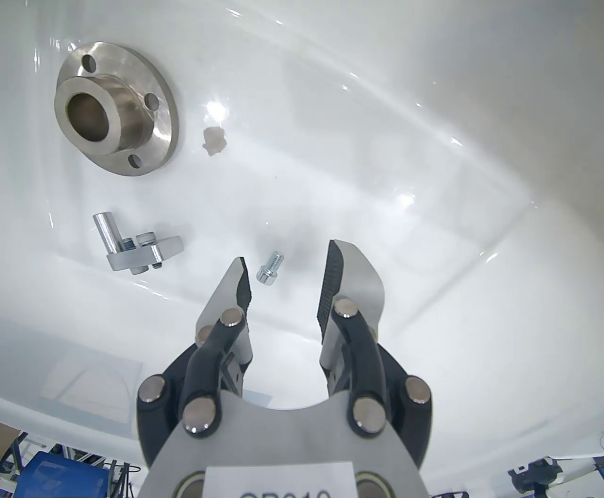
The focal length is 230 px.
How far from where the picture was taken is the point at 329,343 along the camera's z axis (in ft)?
0.282

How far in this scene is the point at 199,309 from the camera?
0.627 ft

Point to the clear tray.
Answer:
(377,141)

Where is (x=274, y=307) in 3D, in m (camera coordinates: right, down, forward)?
(-0.017, 0.048, 0.188)

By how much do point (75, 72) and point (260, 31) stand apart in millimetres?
92

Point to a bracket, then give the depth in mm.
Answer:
(138, 251), 139 mm

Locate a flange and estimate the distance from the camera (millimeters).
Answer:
(115,120), 96 millimeters

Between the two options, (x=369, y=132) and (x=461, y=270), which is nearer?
(x=369, y=132)

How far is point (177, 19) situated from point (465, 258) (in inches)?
8.26

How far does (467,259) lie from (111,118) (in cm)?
22.1

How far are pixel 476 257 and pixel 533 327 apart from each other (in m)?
0.124

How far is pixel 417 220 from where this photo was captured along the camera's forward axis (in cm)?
14.0

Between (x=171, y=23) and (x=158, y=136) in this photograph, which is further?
(x=158, y=136)

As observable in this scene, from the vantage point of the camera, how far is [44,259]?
15.8 cm

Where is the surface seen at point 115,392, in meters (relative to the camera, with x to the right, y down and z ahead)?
(-0.213, 0.169, 0.260)

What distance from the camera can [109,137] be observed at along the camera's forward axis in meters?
0.100

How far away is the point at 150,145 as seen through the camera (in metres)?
0.117

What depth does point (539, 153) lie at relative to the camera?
114mm

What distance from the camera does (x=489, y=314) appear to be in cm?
18.7

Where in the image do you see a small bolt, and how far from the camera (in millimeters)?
[269,267], 160 millimeters

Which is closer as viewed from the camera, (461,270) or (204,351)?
(204,351)
